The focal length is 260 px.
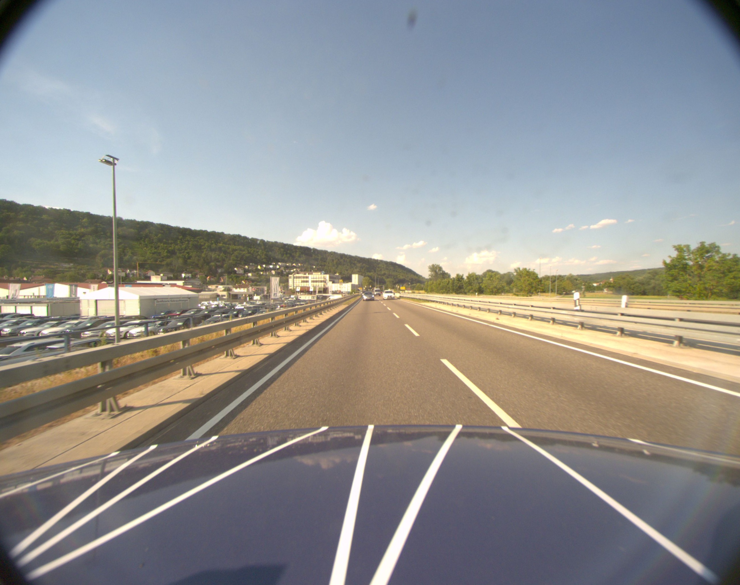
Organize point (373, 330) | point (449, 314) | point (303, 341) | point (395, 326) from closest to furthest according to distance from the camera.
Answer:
point (303, 341) → point (373, 330) → point (395, 326) → point (449, 314)

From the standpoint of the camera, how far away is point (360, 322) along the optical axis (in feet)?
44.8

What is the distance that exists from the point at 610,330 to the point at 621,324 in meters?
1.96

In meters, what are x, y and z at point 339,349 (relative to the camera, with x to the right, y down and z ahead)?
(-0.93, 1.55, 7.52)

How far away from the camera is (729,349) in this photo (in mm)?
5750

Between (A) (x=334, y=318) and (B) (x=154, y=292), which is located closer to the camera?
(A) (x=334, y=318)

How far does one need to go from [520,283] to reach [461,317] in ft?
167

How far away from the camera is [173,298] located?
4519cm

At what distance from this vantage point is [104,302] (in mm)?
40112

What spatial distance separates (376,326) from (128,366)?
9.19m

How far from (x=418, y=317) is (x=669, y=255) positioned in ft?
108

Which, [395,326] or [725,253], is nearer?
[395,326]

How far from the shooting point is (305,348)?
7.70 metres

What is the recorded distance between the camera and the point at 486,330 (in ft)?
31.3

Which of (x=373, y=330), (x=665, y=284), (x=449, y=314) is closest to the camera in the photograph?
(x=373, y=330)

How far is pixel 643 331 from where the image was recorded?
6272mm

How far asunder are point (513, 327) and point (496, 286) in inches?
2688

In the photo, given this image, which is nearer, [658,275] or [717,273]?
[717,273]

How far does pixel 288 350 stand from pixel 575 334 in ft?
28.2

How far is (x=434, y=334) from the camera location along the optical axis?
898 centimetres

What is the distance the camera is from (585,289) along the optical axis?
134 feet

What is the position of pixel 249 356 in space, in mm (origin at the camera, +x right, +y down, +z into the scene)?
(-3074, 1536, 6540)

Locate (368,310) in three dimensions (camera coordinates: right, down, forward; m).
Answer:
(-0.27, 1.29, 22.67)
